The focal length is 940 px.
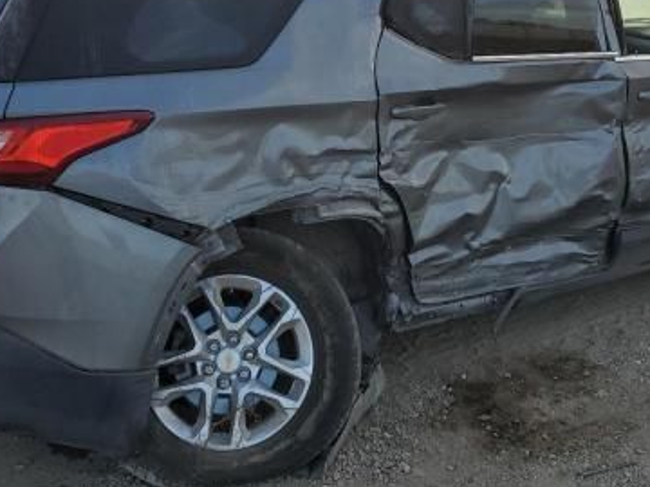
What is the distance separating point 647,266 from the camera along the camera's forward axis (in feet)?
13.6

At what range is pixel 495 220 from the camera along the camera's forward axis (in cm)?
362

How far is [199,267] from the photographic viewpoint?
2.94 m

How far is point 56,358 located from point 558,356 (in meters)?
2.20

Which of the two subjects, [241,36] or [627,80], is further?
[627,80]

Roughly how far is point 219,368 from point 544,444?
1.21 m

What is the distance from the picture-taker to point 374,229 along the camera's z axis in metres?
3.36

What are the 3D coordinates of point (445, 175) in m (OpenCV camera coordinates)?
(0.44, -0.25, 3.44)

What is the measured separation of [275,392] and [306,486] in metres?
0.33

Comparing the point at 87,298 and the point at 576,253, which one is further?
the point at 576,253

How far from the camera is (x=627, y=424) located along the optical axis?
11.6ft

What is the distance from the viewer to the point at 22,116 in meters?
2.70

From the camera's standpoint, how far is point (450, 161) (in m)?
3.44

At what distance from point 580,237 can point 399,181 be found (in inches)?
38.8

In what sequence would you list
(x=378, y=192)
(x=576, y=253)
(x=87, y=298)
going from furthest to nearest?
(x=576, y=253) → (x=378, y=192) → (x=87, y=298)

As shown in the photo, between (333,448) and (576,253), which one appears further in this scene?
(576,253)

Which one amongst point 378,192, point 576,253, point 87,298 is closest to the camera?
point 87,298

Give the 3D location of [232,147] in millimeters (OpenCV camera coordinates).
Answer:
(-291, -304, 2965)

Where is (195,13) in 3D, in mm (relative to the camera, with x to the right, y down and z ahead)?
(-408, -728, 2964)

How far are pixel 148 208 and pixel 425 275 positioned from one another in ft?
3.79

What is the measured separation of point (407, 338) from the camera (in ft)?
14.1

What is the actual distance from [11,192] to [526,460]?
192 cm

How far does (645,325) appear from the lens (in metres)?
4.34
